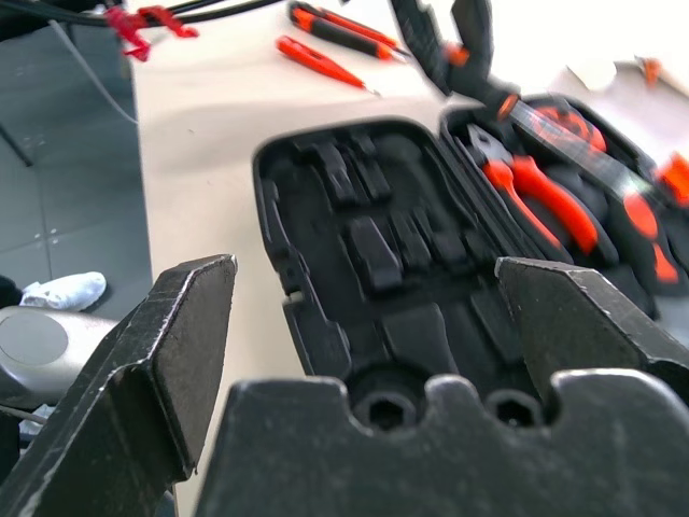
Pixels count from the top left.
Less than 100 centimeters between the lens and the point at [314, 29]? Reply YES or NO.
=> YES.
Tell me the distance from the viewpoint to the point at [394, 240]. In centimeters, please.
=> 27.2
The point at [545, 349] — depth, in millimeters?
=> 82
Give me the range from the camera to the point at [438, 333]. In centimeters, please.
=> 23.3
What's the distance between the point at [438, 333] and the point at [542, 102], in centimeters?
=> 21.9
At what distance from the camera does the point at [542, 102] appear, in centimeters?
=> 33.5
